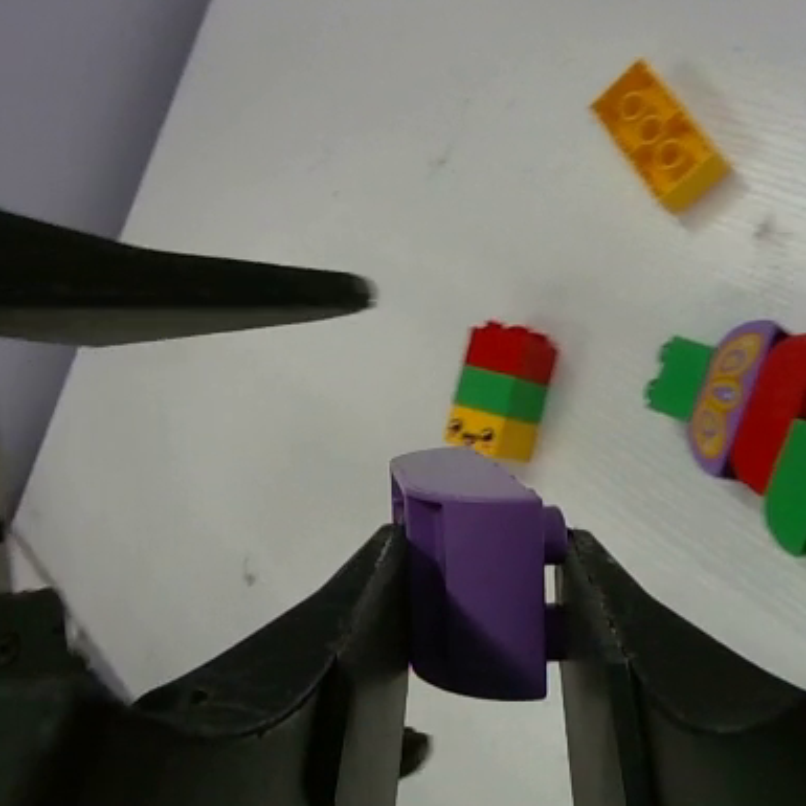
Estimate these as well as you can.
Q1. To stop the purple brick seen at column 740, row 354 from being pushed sideways into the green brick seen at column 507, row 396, which side of the purple brick seen at column 740, row 354 should a stopper go on, left or right, as the camera sees it?
A1. left

Q2. Between saying the orange-yellow brick seen at column 639, row 109 is on the photo's right and saying it is on the photo's left, which is accurate, the first or the second?
A2. the first

Q3. Passing an item from the spot of the green brick seen at column 507, row 396 to the spot of the orange-yellow brick seen at column 639, row 109, which image direction does it move: right or left?
A3. right

